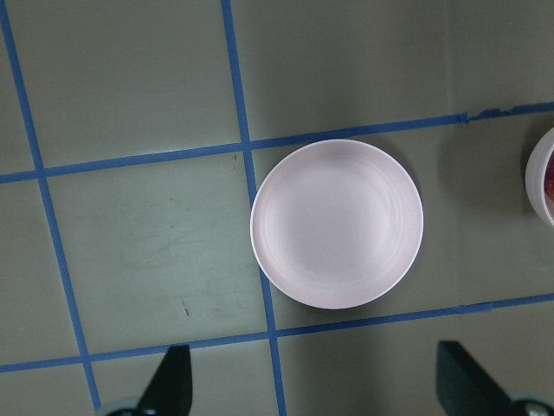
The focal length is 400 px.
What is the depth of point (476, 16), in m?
0.444
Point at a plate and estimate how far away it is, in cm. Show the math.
Location: (338, 224)
Edge pixels: (250, 224), (422, 224)
Size in pixels = 422 - 250 = 172 px
Real size ≈ 20.0 cm
Depth = focal length · real size / size in pixels = 400 · 20.0 / 172 = 46.5 cm
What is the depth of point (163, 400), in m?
0.115
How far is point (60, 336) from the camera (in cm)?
50.7
